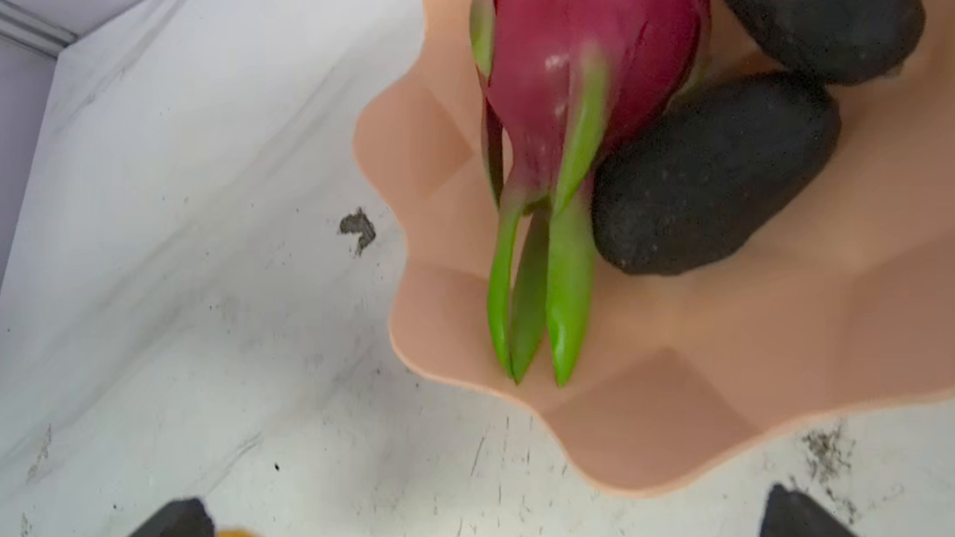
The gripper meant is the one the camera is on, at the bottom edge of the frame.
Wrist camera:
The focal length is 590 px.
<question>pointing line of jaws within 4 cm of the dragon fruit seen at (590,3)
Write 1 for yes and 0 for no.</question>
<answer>0</answer>
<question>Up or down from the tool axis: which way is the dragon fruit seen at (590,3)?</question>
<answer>up</answer>
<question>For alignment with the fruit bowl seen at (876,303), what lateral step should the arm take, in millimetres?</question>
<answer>right: 117 mm</answer>
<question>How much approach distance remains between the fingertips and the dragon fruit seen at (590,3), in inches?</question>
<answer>5.6 in</answer>
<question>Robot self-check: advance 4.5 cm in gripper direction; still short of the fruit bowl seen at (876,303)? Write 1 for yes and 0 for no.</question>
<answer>1</answer>
